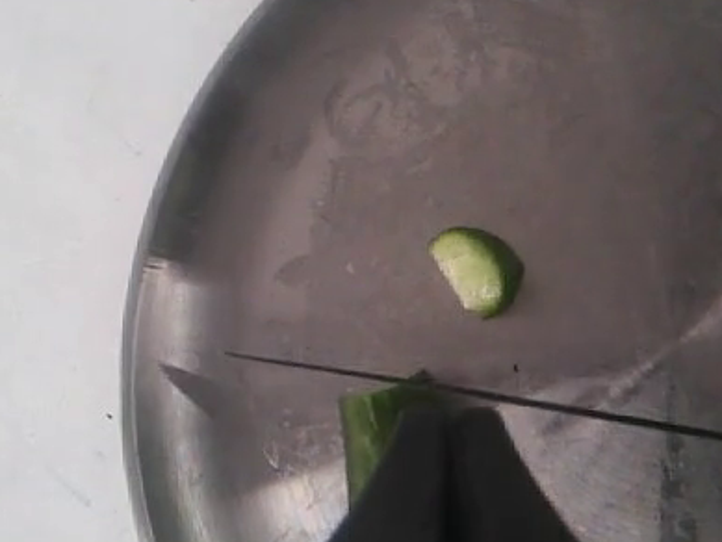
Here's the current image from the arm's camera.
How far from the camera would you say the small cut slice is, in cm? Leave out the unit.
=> 22
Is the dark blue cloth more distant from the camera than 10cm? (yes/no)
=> not in this picture
